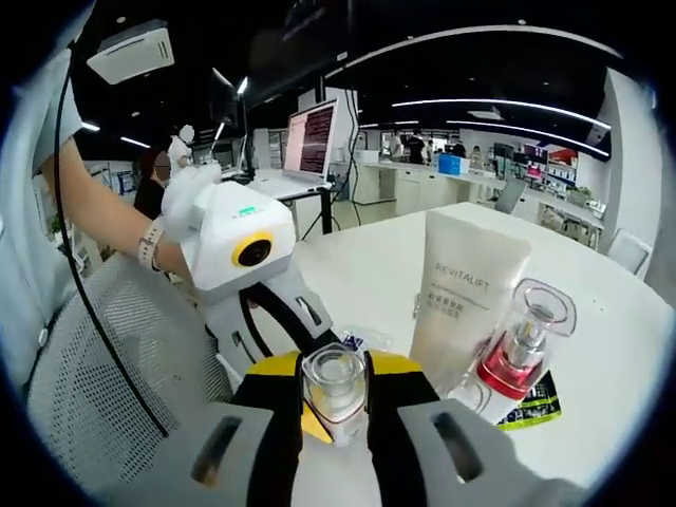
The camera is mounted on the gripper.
Give the depth of the white tube seen at 465,292 relative to the camera. approximately 0.10 meters
How far is the white tube seen at 465,292 from the point at 374,166? approximately 3.34 meters
Can you tell if the point at 396,260 is closer to the camera than the point at 374,166? Reply YES or NO. YES
How far back from the lens is the point at 390,168? approximately 2.87 meters
what's the real distance the point at 408,294 to the point at 390,168 approximately 2.89 meters
How far from the camera would you say the point at 364,125 is? approximately 4.90 meters
How far away does the point at 408,294 sit from the point where this was shot? approximately 0.34 meters
